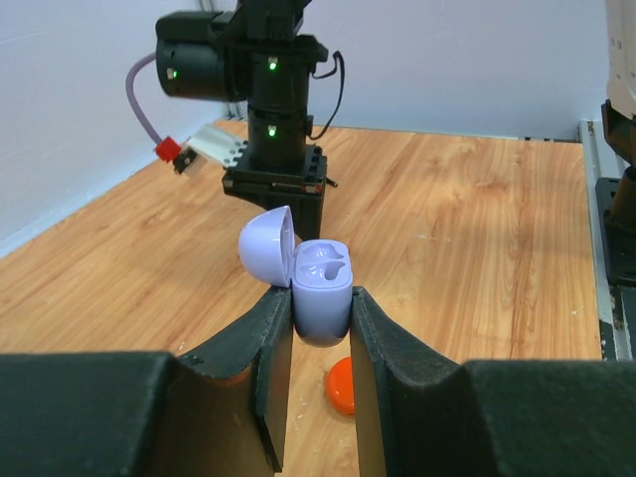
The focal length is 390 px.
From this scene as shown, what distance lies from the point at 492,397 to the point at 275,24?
31.2 cm

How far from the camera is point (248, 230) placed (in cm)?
12.9

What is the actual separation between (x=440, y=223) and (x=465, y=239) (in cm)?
4.2

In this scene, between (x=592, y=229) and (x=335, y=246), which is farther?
(x=592, y=229)

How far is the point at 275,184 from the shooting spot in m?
0.375

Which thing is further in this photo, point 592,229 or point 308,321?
point 592,229

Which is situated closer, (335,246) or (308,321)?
(308,321)

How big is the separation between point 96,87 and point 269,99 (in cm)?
47.2

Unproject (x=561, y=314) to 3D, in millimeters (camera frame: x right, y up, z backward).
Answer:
(216, -66, -349)

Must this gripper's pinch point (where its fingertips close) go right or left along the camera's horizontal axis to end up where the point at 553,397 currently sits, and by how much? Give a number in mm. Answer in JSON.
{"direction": "right", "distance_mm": 19}

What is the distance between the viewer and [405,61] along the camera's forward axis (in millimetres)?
719

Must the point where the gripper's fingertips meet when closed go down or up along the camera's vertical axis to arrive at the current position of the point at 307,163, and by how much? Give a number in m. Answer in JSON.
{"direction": "up", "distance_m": 0.097}

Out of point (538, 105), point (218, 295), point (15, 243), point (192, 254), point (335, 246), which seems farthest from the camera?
point (538, 105)

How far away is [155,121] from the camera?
2.477 ft

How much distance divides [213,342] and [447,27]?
73.0 centimetres

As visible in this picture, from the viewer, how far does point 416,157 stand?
2.036 feet

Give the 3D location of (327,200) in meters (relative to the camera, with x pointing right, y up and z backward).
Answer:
(0.005, 0.059, -0.550)

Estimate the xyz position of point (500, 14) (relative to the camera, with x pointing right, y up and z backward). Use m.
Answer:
(0.283, 0.366, -0.617)

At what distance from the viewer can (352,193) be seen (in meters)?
0.557

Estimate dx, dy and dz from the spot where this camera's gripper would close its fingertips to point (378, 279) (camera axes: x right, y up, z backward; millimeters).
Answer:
(58, -21, -263)

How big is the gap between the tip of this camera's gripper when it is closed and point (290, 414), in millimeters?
197

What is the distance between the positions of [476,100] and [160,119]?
1.996 feet

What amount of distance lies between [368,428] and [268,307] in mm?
45

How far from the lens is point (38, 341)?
1.310ft

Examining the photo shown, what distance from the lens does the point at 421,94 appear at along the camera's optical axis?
744 mm

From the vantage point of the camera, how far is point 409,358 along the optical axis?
78 millimetres

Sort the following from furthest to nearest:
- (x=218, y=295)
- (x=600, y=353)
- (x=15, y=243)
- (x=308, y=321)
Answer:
(x=15, y=243) > (x=218, y=295) > (x=600, y=353) > (x=308, y=321)
